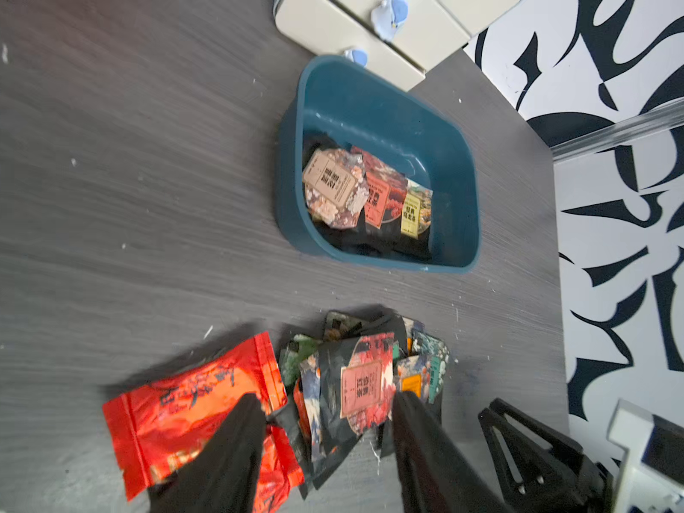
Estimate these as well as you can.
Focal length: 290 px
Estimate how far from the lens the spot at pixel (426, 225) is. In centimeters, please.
38.3 centimeters

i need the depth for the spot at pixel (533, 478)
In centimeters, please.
28.1 centimeters

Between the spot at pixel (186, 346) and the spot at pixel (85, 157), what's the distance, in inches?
5.4 inches

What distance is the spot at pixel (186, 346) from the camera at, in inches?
7.9 inches

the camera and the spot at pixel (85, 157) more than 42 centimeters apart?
Nope

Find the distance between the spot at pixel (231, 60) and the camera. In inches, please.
9.7 inches

